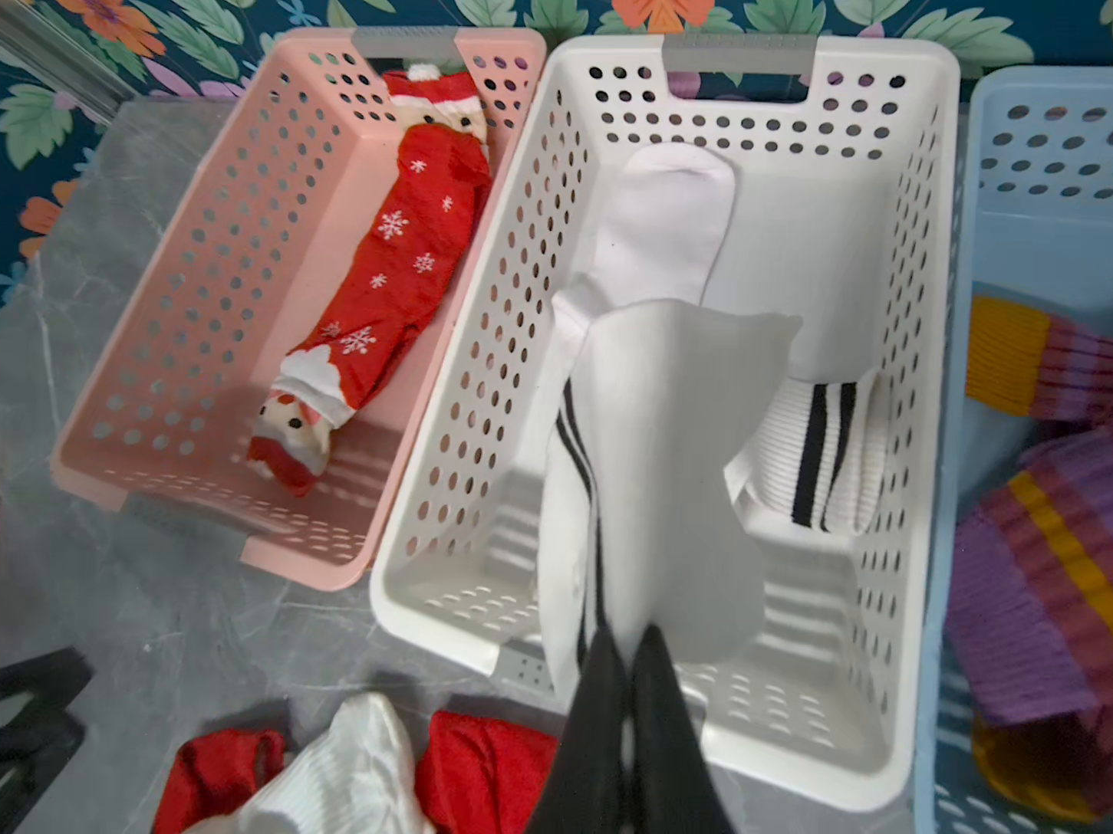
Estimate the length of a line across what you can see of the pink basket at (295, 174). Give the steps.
True span ≈ 29.2 cm
Opposite edges: (201, 537), (383, 29)
Span in the image = √((383 - 201)² + (537 - 29)²) = 540 px
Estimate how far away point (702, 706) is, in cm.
18.6
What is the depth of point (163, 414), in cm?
31.3
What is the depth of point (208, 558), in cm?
33.4
